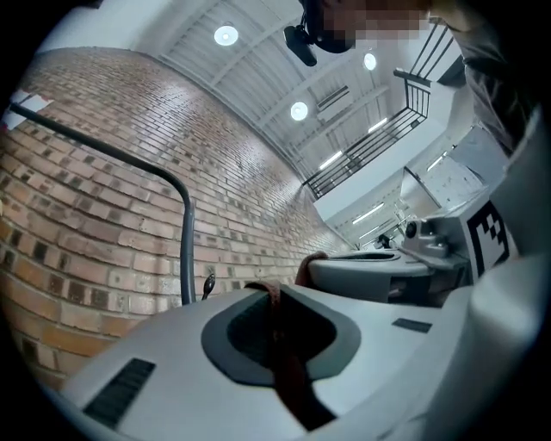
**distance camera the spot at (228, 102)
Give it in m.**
2.863

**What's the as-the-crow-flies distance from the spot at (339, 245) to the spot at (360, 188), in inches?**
62.7

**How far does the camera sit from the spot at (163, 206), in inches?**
16.3

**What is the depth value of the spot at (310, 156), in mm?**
5342

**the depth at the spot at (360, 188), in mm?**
2859

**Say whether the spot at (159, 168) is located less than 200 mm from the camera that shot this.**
Nope.

